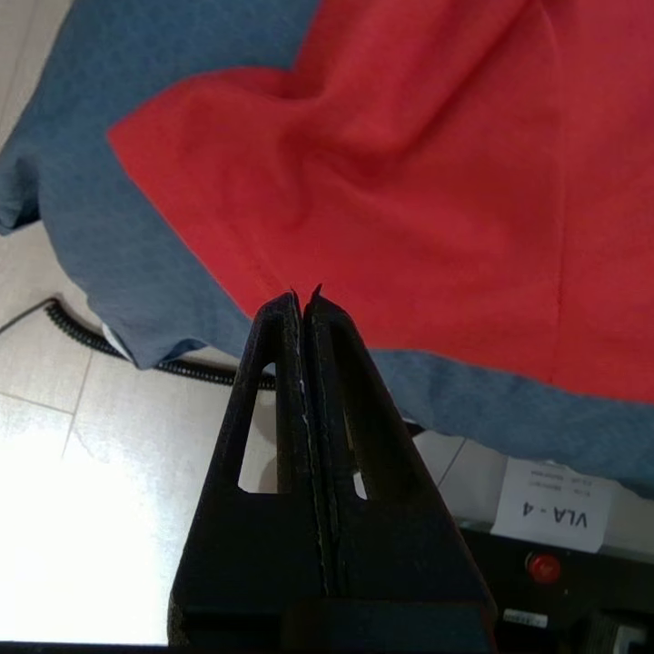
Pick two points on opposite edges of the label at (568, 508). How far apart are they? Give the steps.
True span ≈ 10.3 cm
Endpoints: (501, 494), (609, 517)
Span in the image = √((609 - 501)² + (517 - 494)²) = 110 px
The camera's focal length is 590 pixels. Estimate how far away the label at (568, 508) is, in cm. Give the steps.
Distance from the camera = focal length × true span / span in the image = 590 × 10.3 / 110 = 55.2 cm
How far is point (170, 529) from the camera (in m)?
0.804
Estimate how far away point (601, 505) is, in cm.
54.4
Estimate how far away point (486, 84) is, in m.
0.200
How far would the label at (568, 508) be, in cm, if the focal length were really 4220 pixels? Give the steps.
Distance from the camera = focal length × true span / span in the image = 4220 × 10.3 / 110 = 395.1 cm
